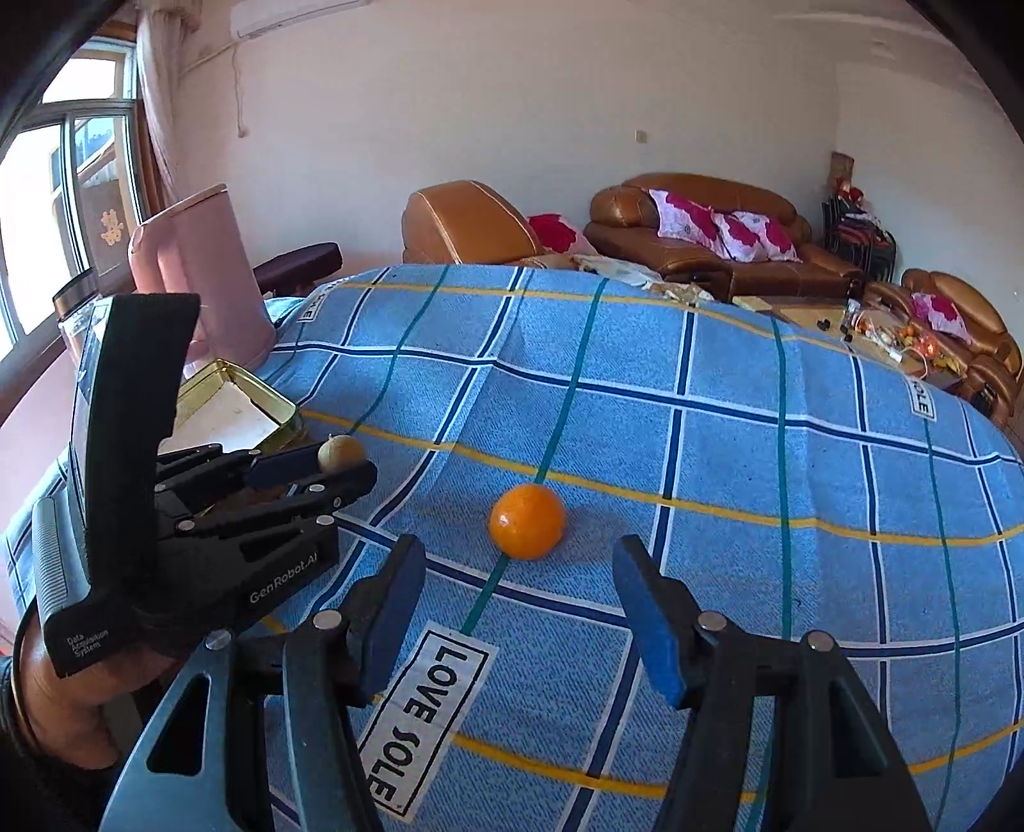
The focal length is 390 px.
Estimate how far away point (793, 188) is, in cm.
233.2
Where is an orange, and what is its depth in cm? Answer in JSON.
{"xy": [528, 520], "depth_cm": 18.6}
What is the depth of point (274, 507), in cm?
13.0
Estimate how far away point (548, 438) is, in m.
0.256
